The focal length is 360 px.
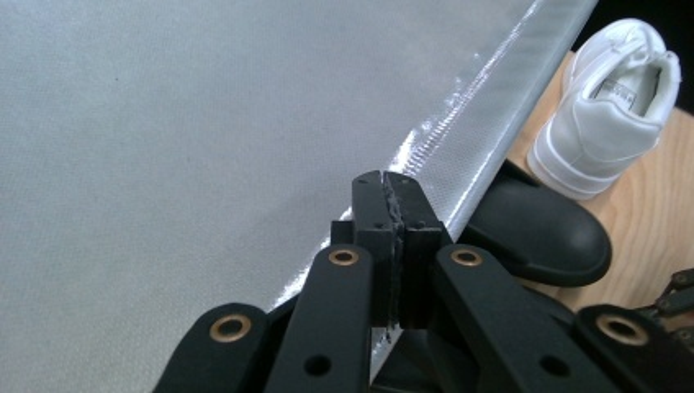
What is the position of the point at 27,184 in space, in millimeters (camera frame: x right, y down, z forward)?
(-125, -5, 138)

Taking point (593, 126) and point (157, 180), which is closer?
point (157, 180)

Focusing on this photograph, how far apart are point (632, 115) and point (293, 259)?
0.301 metres

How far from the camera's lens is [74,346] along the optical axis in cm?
11.2

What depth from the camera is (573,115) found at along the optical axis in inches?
12.41

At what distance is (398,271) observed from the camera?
88mm

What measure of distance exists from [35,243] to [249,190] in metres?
0.078

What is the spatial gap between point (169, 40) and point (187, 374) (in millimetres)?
180

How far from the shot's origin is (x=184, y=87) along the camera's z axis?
173 millimetres

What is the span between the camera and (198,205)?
0.493 ft

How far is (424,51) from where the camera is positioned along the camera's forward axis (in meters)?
0.205

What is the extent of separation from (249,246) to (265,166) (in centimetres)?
4.0

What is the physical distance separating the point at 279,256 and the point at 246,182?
0.039m

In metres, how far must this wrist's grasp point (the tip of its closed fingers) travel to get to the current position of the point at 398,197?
0.012

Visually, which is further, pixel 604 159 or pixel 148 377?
pixel 604 159

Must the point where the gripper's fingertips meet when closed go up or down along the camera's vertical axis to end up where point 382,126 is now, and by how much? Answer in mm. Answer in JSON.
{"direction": "up", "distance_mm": 38}

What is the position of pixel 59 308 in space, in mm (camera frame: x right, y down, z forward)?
(-96, 37, 117)

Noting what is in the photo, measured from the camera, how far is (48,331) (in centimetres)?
11.3

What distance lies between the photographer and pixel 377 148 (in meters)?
0.178

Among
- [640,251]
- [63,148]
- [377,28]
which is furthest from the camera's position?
[640,251]

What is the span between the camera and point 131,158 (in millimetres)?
155

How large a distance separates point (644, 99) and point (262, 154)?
0.407 m

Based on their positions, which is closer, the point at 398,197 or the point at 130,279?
the point at 398,197

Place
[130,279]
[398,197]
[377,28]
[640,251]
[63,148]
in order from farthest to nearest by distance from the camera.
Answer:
[640,251], [377,28], [63,148], [130,279], [398,197]

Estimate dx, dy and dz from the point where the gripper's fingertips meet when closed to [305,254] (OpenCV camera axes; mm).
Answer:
(-27, 22, 37)

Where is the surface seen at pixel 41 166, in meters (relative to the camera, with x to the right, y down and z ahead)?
(-0.124, -0.012, 0.143)

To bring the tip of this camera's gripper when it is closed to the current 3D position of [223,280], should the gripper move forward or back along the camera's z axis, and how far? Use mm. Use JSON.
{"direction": "forward", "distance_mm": 24}
